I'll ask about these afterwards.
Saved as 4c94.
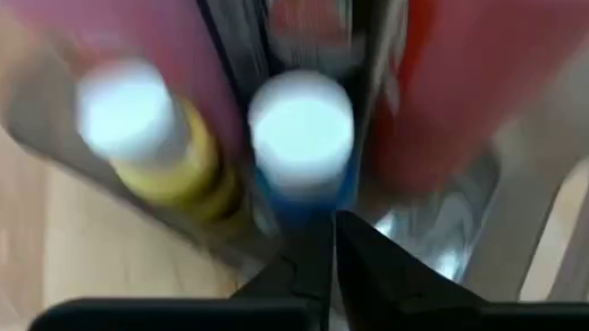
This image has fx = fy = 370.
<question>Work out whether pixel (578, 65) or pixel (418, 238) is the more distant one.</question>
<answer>pixel (578, 65)</answer>
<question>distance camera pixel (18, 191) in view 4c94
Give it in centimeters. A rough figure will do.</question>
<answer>21</answer>
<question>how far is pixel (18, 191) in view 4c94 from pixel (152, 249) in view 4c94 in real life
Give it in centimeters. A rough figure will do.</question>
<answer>9</answer>
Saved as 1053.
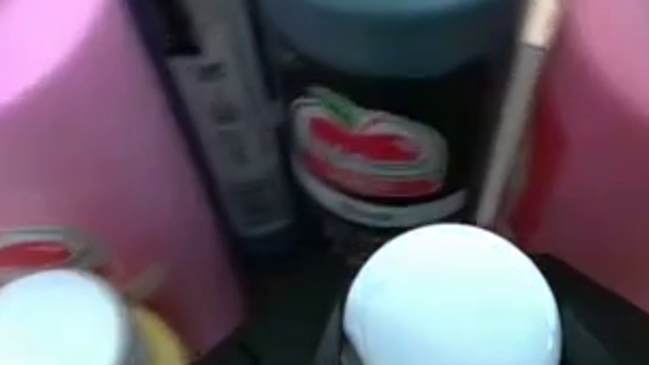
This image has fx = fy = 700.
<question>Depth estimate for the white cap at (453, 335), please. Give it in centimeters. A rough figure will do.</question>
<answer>8</answer>
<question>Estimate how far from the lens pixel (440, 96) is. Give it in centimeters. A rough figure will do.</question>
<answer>12</answer>
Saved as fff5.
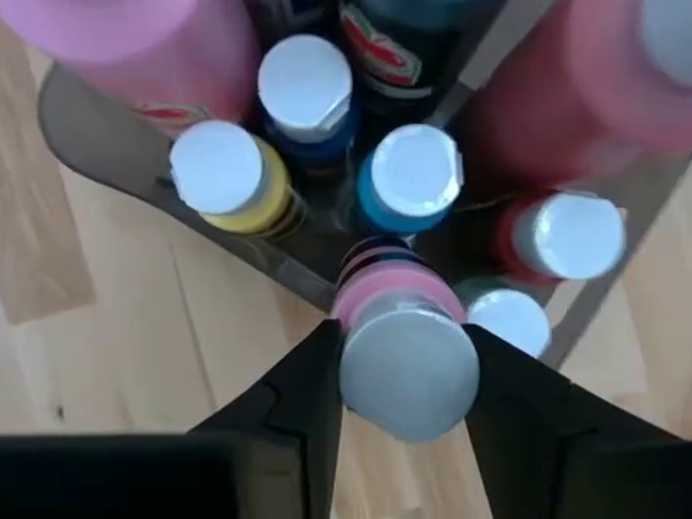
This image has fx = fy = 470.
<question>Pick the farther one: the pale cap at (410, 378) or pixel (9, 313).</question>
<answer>pixel (9, 313)</answer>
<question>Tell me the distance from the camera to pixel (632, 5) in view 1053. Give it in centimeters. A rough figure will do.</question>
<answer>10</answer>
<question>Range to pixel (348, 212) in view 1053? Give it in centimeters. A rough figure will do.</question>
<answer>15</answer>
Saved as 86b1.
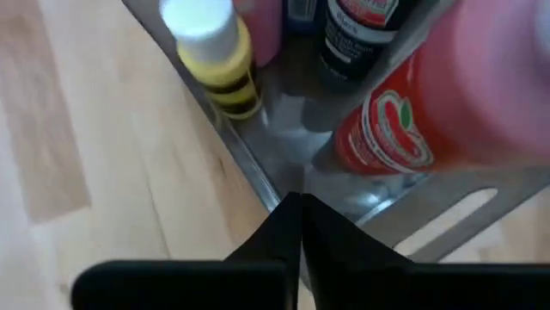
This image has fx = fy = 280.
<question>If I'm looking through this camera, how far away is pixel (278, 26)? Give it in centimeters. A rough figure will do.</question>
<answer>17</answer>
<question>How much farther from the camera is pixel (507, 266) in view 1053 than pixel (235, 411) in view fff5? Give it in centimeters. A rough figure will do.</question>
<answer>2</answer>
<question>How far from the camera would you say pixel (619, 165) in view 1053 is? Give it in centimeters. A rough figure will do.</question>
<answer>11</answer>
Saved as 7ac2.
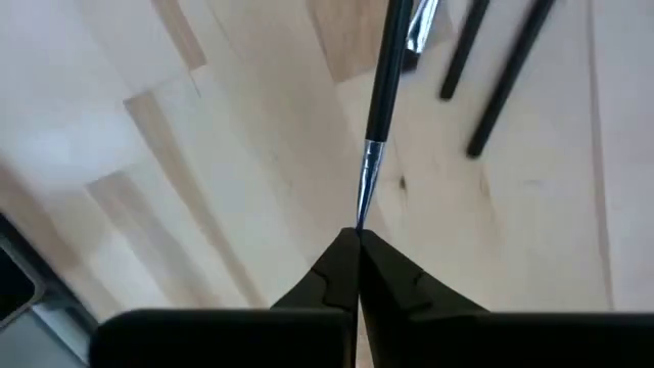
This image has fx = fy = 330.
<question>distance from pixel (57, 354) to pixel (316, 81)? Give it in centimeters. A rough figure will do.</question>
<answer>22</answer>
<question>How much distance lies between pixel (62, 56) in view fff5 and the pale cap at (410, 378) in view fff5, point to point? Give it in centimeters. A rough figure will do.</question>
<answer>10</answer>
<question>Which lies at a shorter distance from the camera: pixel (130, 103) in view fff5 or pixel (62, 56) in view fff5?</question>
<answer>pixel (62, 56) in view fff5</answer>
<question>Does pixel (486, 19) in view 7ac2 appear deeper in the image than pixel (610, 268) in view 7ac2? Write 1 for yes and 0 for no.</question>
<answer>0</answer>
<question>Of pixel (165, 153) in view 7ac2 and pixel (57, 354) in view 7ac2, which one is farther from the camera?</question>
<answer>pixel (57, 354) in view 7ac2</answer>
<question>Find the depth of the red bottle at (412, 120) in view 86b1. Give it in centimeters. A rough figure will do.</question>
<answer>9</answer>
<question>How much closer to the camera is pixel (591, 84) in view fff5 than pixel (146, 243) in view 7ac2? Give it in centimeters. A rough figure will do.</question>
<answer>7</answer>
